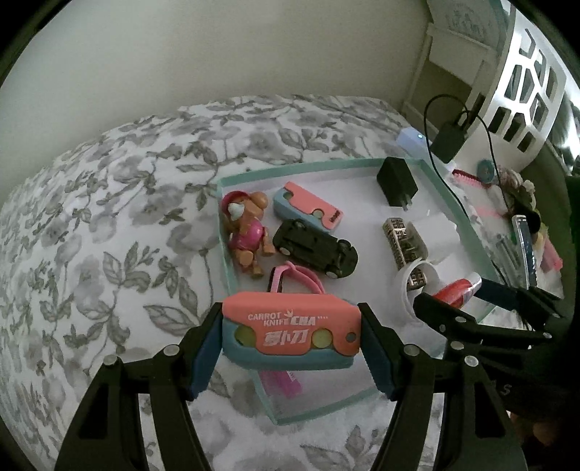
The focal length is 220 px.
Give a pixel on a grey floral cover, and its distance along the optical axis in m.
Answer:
(108,217), 0.220 m

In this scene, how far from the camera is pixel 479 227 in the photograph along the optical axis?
0.847 feet

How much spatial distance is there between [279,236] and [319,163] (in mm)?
108

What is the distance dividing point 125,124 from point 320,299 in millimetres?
533

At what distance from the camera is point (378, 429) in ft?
0.442

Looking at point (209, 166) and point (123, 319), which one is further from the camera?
point (209, 166)

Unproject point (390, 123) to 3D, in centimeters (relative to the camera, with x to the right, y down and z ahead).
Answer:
(21.2, -26.2, 37.4)

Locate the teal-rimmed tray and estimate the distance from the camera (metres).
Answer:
(320, 165), 0.242 metres

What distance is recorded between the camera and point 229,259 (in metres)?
0.181

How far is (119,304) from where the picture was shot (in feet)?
0.565

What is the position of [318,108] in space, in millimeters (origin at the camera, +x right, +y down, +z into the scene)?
(56, -270, 366)

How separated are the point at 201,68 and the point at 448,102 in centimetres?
55.6

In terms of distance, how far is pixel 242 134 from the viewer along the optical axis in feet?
0.981

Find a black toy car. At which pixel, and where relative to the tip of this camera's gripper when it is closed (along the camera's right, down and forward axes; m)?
(314,248), offset (0.022, -0.035, 0.056)

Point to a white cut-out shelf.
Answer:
(526, 83)

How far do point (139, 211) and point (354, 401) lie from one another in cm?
30.1

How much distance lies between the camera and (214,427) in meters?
0.131

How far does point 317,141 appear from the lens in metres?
0.302

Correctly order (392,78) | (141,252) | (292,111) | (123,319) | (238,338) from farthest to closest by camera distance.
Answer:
(392,78)
(292,111)
(141,252)
(123,319)
(238,338)

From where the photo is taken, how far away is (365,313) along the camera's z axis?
0.329 ft

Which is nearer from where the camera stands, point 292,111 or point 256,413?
point 256,413
